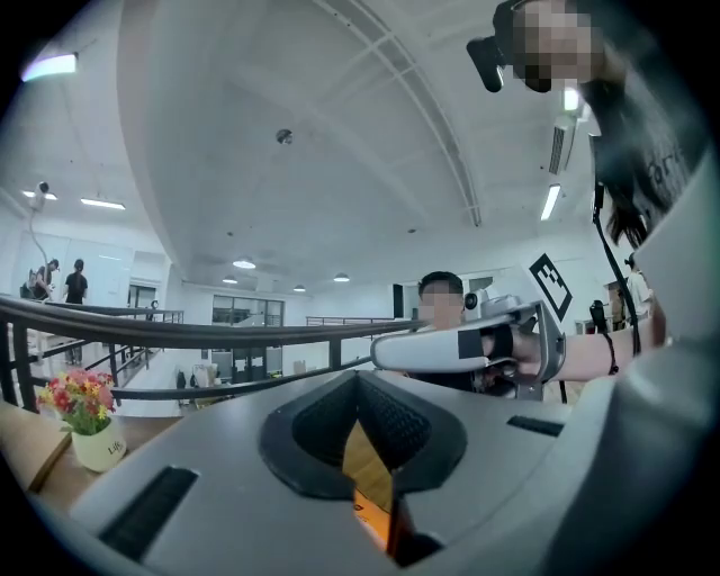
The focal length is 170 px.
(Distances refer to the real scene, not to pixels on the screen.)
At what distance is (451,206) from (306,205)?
3247 millimetres

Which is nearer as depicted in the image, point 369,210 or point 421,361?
point 421,361

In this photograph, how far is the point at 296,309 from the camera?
6.523 metres

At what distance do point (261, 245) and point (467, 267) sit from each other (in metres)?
6.107

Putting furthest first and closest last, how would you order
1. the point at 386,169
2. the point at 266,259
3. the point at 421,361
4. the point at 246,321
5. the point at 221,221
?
the point at 246,321
the point at 266,259
the point at 221,221
the point at 386,169
the point at 421,361

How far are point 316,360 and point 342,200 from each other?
18.543ft

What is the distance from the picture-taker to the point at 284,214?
11.084 ft

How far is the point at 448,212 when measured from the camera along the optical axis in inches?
142.13

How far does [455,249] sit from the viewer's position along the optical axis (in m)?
4.756

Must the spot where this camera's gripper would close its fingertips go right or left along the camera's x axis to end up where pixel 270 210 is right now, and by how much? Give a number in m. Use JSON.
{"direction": "left", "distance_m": 1.889}

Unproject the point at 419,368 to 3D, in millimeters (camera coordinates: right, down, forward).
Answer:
(42, 57, 109)

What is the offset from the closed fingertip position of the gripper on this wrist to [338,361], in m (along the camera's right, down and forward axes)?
(-0.117, 0.340, 0.743)

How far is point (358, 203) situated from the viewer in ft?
10.914

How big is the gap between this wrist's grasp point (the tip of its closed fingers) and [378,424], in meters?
0.038

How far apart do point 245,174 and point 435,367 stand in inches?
141.56

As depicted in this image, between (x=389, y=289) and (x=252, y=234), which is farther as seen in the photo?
(x=389, y=289)

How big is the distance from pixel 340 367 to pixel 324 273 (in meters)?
5.658

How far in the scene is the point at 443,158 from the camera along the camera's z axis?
230.4cm

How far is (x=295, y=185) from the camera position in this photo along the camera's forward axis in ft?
8.954

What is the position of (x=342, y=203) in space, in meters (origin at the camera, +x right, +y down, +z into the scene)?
(-0.333, -1.753, 3.296)

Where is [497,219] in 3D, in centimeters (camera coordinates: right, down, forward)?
(374.2, -182.4, 364.4)

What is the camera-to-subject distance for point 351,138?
2037 millimetres

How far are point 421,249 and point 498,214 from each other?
2.412 meters

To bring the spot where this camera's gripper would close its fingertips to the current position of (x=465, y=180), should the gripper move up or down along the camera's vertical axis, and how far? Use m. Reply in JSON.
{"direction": "up", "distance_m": 2.071}

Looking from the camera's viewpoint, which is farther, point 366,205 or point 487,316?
point 366,205

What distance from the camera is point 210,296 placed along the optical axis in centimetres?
521.5

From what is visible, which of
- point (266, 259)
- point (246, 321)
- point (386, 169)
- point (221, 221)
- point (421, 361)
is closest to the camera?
point (421, 361)
